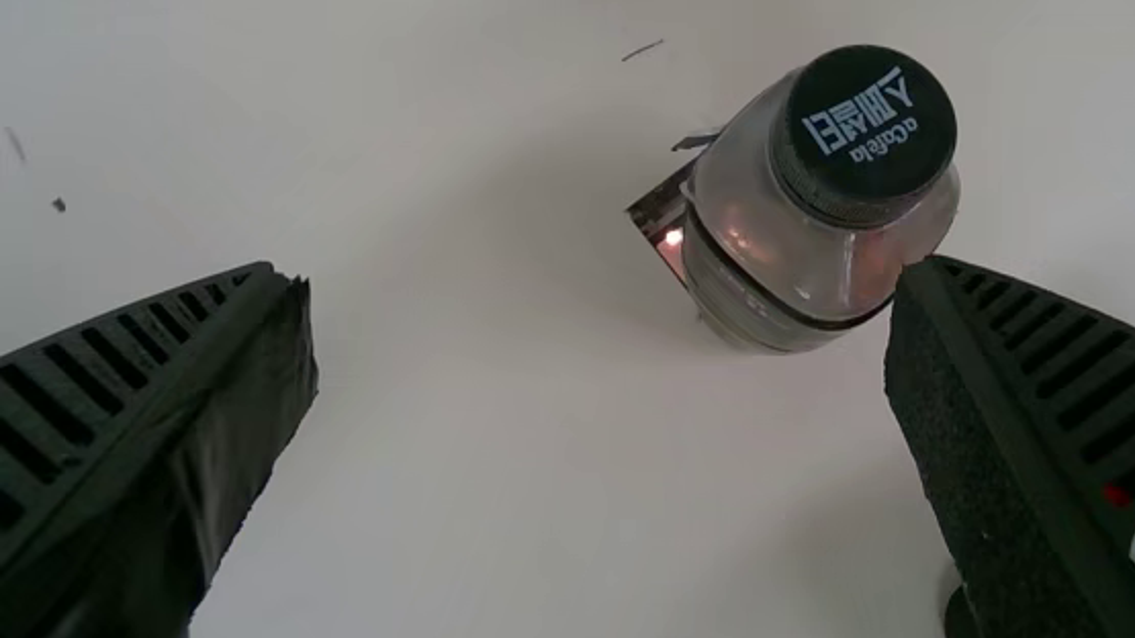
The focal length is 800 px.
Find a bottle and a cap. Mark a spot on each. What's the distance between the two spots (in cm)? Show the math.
Bottle: pixel (825, 189), depth ~ 17.1 cm
Cap: pixel (866, 127), depth ~ 17.5 cm
Gap in the image plane ~ 1.7 cm
Depth gap = 17.5 - 17.1 = 0.4 cm
Total distance = sqrt(gap in the image plane**2 + depth gap**2) = sqrt(1.7**2 + 0.4**2) = 1.7 cm
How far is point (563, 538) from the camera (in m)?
0.304
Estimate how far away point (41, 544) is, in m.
0.066
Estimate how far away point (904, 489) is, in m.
0.311
